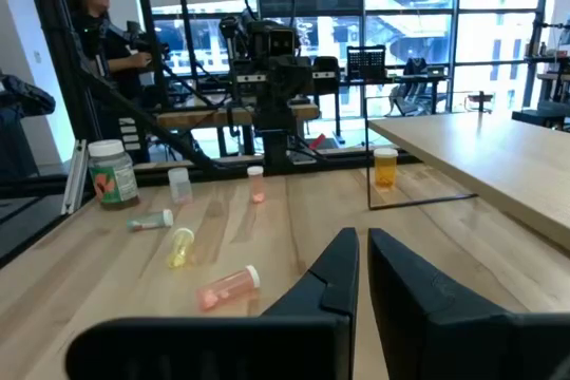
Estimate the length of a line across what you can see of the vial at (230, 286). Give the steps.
Physical span ≈ 6.4 cm
Edge pixels: (199, 302), (258, 274)
Span in the image = √((258 - 199)² + (302 - 274)²) = 65 px
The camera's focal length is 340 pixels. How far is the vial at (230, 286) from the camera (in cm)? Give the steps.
Distance from the camera = focal length · physical span / span in the image = 340 · 6.4 / 65 = 33.5 cm
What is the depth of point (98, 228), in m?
0.53
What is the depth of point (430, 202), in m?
0.58
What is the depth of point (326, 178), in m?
0.71
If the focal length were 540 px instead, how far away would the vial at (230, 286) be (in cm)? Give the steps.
Distance from the camera = focal length · physical span / span in the image = 540 · 6.4 / 65 = 53.2 cm
